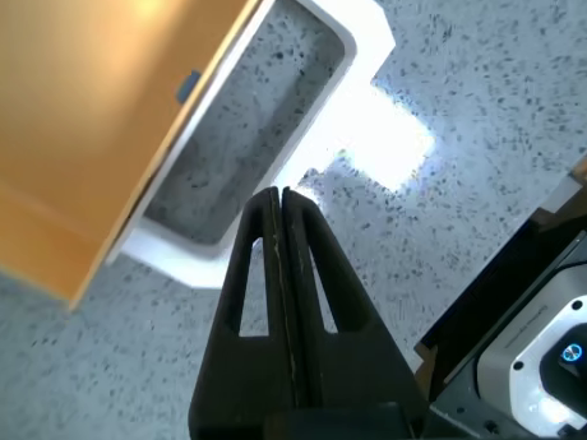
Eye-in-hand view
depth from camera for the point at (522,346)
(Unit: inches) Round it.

That's 13 inches.

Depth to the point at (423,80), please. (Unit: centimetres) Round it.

Approximately 22 centimetres.

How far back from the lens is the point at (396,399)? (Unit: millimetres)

The camera is 67 millimetres from the point at (396,399).

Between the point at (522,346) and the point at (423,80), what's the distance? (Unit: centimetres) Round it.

approx 22 centimetres

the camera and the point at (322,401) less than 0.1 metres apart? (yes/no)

yes

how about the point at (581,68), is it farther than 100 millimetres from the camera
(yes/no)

yes

